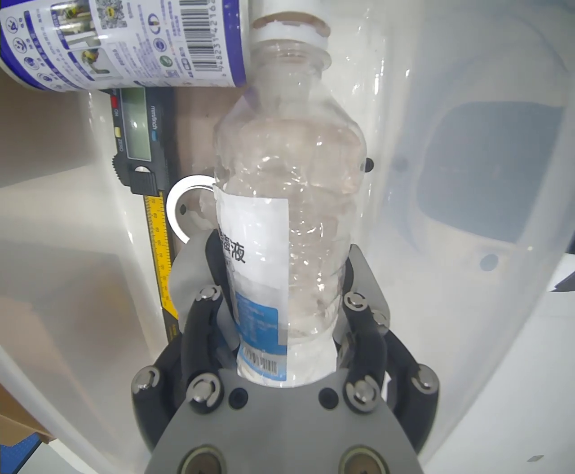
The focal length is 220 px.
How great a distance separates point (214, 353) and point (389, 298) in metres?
0.136

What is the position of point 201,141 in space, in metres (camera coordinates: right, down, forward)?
(-0.050, -0.063, 0.126)

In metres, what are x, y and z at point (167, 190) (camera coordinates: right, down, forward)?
(-0.072, -0.035, 0.131)

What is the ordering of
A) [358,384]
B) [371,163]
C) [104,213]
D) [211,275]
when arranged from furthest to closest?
1. [104,213]
2. [371,163]
3. [211,275]
4. [358,384]

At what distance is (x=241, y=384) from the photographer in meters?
0.062

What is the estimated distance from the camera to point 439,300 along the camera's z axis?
0.159 m

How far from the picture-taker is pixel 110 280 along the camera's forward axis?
0.162 metres

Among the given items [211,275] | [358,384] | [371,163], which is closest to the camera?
[358,384]

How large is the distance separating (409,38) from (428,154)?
5.8cm

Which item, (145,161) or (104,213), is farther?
(104,213)

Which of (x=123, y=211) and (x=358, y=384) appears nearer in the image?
(x=358, y=384)

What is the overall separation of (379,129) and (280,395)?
0.433 ft

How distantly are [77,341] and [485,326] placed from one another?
0.309 m

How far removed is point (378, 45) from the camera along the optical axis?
0.328 feet

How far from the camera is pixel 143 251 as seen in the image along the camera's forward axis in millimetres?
164

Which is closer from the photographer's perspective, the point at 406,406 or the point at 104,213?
the point at 406,406

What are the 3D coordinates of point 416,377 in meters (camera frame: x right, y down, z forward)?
(0.044, 0.043, 0.069)

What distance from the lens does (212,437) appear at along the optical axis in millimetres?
51

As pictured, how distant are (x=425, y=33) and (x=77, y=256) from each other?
0.234m

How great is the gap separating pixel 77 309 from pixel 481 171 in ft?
0.887

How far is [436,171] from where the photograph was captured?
0.123 meters

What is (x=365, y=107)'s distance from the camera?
0.112 m

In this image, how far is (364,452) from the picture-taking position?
0.047m
